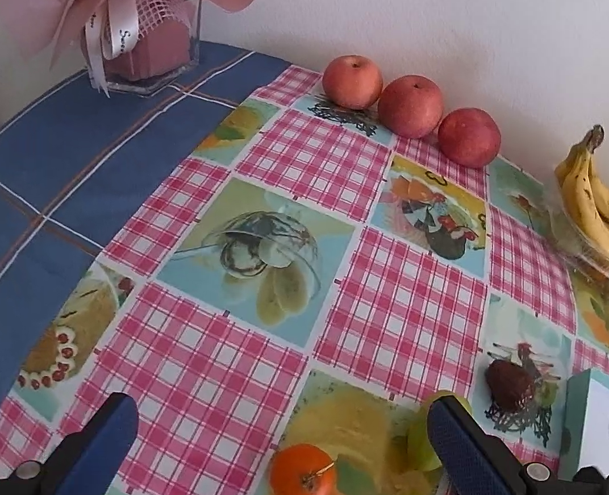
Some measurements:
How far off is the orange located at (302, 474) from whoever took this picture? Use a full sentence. Along the camera's viewing axis, the orange located at (302, 474) is 0.144 m out.
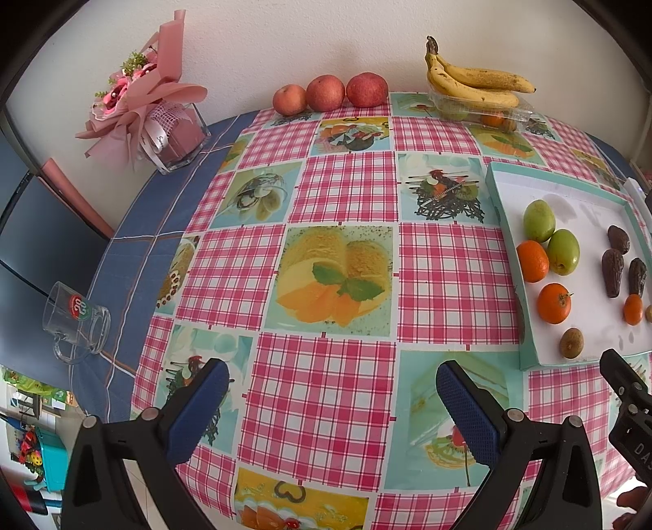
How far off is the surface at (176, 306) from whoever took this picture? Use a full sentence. Along the camera's viewing axis, the surface at (176, 306) is 0.256 m out.
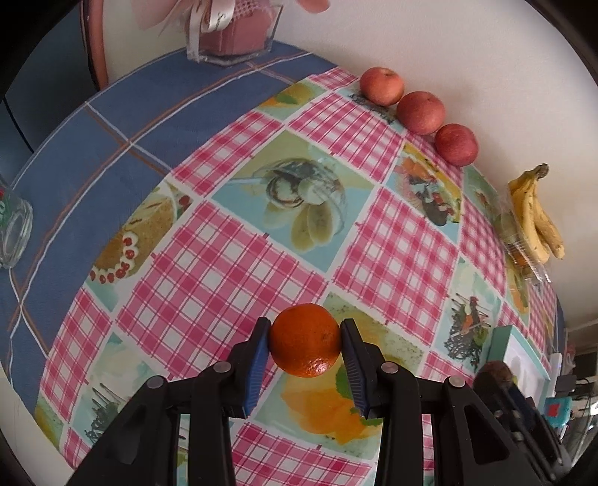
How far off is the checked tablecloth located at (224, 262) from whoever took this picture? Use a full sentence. Along the camera's viewing axis, the checked tablecloth located at (224, 262) is 0.159 m out.
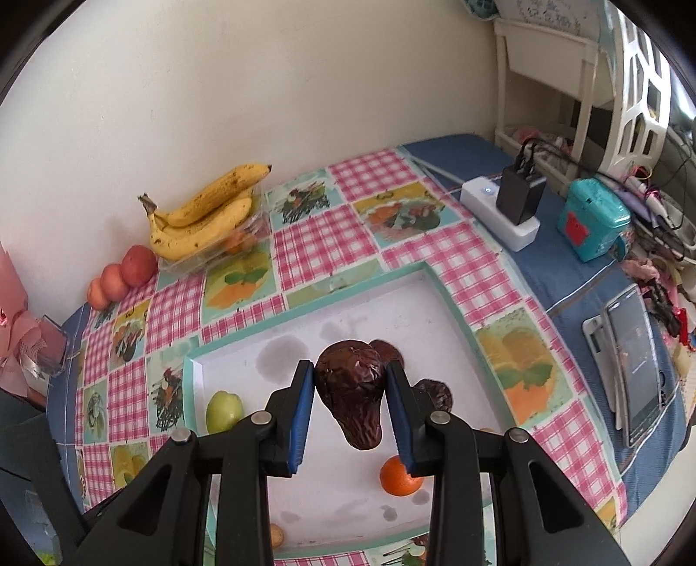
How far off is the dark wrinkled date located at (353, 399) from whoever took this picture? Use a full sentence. Along the camera's viewing axis, the dark wrinkled date located at (353, 399) is 0.106 m out.
